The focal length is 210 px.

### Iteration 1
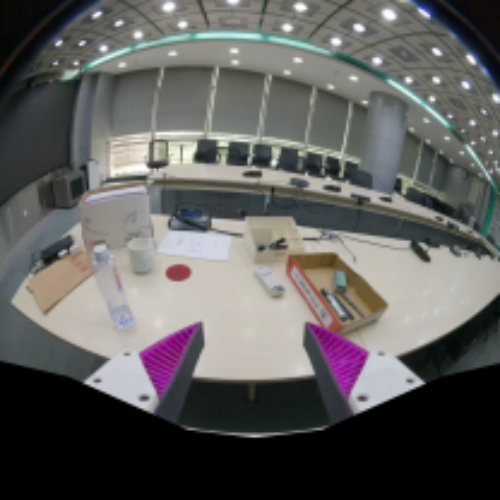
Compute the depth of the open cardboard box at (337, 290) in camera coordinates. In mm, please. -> about 688 mm
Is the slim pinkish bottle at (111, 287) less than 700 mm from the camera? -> yes
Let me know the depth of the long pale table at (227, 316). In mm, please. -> about 566 mm

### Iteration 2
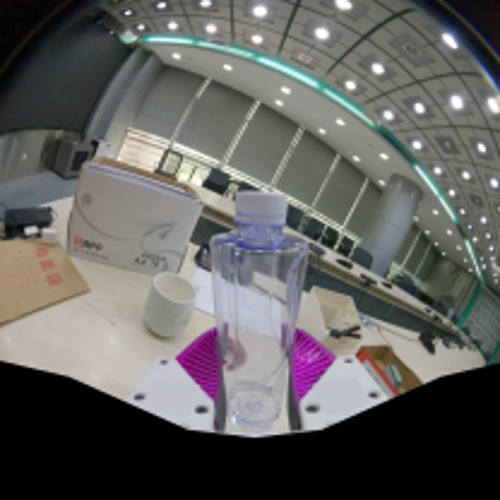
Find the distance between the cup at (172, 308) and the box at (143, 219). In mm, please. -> about 222 mm

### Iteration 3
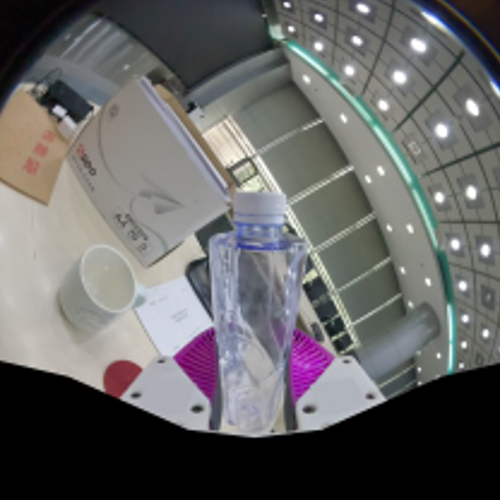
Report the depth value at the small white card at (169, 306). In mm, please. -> about 399 mm

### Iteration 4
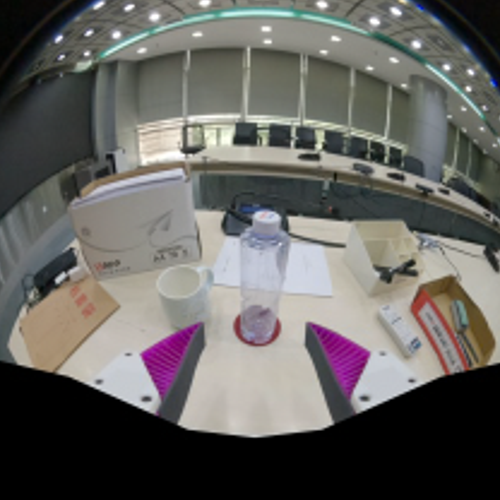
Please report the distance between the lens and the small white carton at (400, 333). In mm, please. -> about 326 mm
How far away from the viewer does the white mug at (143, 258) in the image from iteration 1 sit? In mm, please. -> about 629 mm
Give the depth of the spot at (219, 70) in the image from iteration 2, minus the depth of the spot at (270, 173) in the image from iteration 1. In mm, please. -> 663 mm
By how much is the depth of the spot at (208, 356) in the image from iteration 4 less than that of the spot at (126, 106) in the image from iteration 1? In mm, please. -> 3332 mm
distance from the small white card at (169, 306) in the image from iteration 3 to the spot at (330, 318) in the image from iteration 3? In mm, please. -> about 5422 mm
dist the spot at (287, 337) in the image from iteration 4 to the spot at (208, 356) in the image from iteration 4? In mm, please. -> about 151 mm
